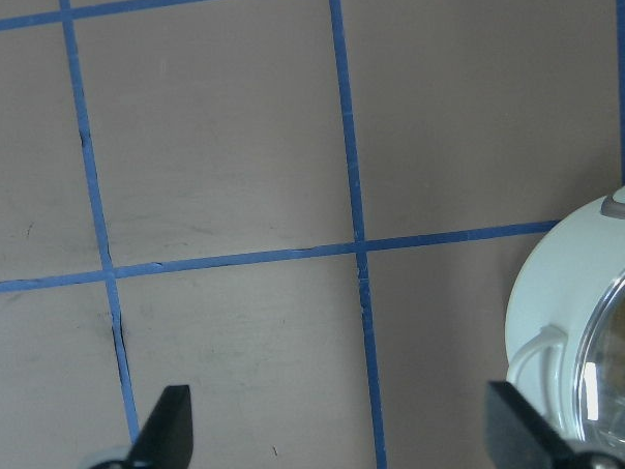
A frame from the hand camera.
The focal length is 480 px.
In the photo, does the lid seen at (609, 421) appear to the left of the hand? no
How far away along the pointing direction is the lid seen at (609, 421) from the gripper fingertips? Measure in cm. approximately 19.2 centimetres
